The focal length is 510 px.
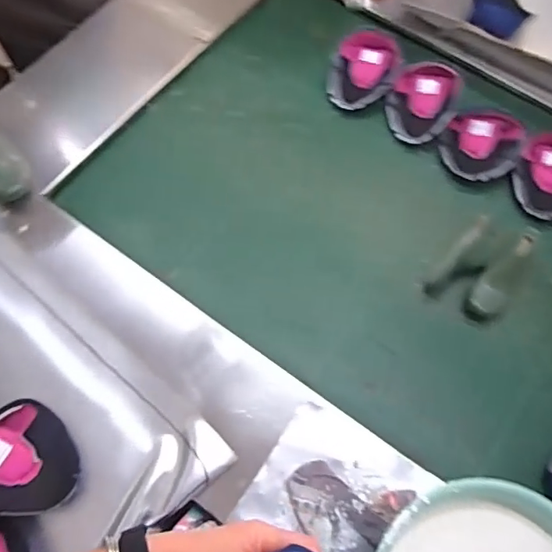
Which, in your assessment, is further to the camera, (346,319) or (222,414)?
(346,319)

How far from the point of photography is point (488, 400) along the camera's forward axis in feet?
2.792

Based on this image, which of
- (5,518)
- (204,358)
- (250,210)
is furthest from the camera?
(250,210)

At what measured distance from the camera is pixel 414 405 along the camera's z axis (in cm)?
85.9

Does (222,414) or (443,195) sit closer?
(222,414)

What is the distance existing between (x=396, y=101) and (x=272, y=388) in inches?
25.25

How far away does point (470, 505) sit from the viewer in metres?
0.639

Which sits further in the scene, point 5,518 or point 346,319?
point 346,319

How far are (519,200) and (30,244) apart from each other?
36.02 inches

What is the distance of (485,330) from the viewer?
87.6 centimetres

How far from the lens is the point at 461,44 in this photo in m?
1.105

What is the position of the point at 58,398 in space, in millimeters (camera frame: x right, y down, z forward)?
(-337, 193, 776)

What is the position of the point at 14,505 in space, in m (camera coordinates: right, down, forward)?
(-0.359, 0.318, 0.678)

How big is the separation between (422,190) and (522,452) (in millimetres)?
506

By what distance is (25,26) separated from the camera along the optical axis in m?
1.348

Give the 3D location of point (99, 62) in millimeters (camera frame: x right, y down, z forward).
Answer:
(-373, -446, 1112)

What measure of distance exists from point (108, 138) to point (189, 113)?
0.167 metres

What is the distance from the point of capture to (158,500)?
0.708 m

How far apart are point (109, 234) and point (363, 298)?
0.483 m

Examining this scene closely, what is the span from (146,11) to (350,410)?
38.12 inches

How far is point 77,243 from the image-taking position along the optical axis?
3.056 ft

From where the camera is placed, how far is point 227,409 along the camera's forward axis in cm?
78.2

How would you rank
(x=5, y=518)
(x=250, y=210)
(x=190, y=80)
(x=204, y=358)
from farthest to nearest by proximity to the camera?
(x=190, y=80)
(x=250, y=210)
(x=204, y=358)
(x=5, y=518)
